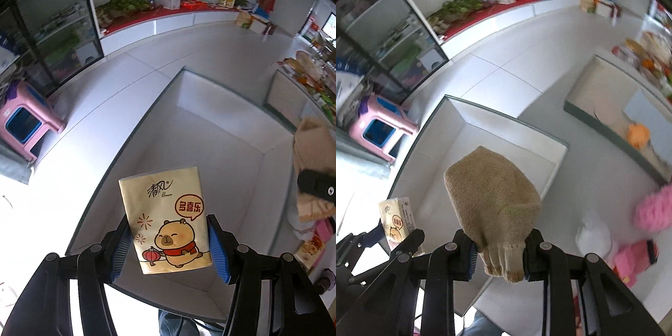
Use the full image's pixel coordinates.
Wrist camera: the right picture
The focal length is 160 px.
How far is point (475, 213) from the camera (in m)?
0.08
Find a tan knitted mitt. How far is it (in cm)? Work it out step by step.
Position in the image: (492, 204)
Edge pixels: (465, 232), (538, 193)
Size in the image = √((538 − 465)² + (232 − 193)²) = 83 px
Actual size ≈ 4.5 cm
Distance = focal length × actual size / size in the image = 160 × 4.5 / 83 = 8.7 cm
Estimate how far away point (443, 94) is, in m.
1.03
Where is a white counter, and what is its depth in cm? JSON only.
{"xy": [566, 194], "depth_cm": 23.8}
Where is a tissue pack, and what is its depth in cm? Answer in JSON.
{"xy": [398, 222], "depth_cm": 13.9}
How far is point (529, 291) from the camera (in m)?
0.22
